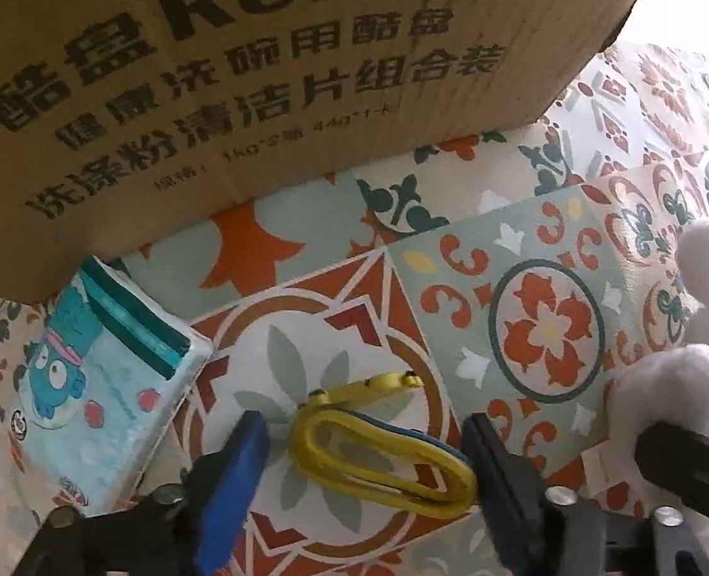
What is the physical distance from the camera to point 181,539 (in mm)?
61

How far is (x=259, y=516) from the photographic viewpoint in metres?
0.11

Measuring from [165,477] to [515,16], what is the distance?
0.18 m

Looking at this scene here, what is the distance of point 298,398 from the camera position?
12.3 centimetres

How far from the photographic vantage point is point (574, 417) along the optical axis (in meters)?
0.12

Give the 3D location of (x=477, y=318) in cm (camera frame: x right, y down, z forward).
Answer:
(4.3, 1.0, 13.2)

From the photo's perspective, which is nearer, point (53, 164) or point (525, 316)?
point (53, 164)

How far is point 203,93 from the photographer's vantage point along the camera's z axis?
0.07m

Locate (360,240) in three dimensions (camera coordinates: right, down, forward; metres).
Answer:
(0.002, -0.017, 0.136)

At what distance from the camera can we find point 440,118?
122 millimetres

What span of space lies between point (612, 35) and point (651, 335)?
12.2 centimetres

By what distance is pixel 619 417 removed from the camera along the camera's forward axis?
0.371ft

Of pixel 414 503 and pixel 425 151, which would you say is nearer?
pixel 414 503

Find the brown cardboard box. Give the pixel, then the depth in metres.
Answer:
(217, 49), 0.063 metres

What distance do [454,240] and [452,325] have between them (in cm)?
3.1

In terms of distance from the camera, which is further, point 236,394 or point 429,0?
point 236,394

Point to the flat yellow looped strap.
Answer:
(382,464)

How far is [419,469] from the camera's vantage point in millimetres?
119

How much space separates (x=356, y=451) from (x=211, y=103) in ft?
0.36
